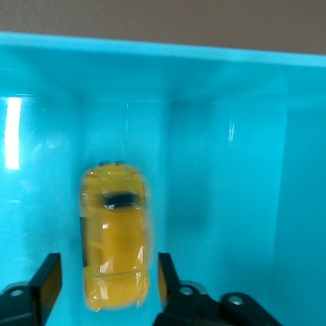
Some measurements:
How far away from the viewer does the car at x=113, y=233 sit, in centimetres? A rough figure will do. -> That's 16 centimetres.
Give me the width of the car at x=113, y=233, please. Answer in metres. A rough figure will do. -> Probably around 0.04 metres.
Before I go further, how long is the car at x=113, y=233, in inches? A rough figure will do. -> 4 inches end to end.
